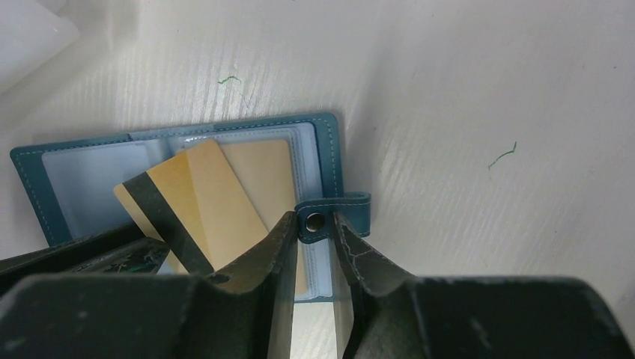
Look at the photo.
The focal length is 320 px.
> Reading the picture like a line of English text, which of the tan credit card at pixel (x=228, y=188) or the wallet at pixel (x=71, y=171) would you reach first?
The wallet.
> Sideways bump of the wallet at pixel (x=71, y=171) with the gripper: leading edge is left or right, camera view?
Left.
